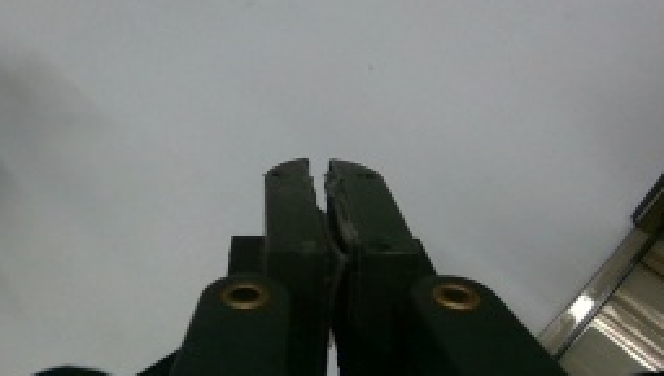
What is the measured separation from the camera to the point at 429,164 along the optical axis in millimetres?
226

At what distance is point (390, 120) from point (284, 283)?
0.554ft

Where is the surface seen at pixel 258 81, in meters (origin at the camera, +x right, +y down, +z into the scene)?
(-0.035, -0.049, 0.258)

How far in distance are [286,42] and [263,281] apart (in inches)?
8.38

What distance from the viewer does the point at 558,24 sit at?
0.258m

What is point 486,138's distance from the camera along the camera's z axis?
0.755 feet

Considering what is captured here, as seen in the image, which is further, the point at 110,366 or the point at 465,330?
the point at 110,366

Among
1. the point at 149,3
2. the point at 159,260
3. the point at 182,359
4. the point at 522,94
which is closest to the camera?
the point at 182,359

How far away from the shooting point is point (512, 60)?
0.249m

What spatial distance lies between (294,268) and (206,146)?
17.3cm

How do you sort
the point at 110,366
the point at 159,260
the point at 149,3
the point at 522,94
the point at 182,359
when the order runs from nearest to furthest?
the point at 182,359 < the point at 110,366 < the point at 159,260 < the point at 522,94 < the point at 149,3

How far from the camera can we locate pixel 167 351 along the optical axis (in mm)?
196

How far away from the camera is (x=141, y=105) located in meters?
0.257

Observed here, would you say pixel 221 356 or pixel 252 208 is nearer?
pixel 221 356

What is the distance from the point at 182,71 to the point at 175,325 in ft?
0.414

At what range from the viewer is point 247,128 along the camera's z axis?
0.244 m

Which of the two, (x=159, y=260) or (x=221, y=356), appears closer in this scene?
(x=221, y=356)

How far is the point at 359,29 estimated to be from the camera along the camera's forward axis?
0.881 ft

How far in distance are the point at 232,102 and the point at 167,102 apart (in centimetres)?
3.2

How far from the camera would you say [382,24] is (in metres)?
0.269

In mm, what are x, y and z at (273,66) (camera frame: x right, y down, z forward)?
(-28, -57, 261)

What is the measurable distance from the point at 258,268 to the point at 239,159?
156mm

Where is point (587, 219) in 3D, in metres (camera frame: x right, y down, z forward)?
(0.089, 0.011, 0.209)
